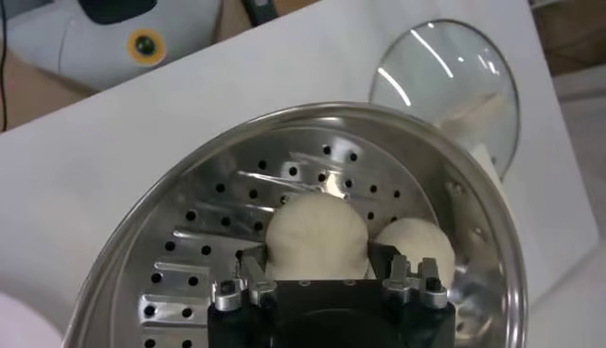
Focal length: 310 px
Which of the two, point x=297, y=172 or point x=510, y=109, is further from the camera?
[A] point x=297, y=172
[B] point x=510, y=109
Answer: [B] point x=510, y=109
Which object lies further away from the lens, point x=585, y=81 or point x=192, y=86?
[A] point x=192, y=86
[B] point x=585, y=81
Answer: [B] point x=585, y=81
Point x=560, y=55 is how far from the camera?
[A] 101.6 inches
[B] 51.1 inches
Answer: [B] 51.1 inches
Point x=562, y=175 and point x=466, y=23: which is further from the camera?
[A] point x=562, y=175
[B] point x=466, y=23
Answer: [A] point x=562, y=175
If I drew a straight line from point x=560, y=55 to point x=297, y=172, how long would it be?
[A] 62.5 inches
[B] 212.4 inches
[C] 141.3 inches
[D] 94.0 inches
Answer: [A] 62.5 inches
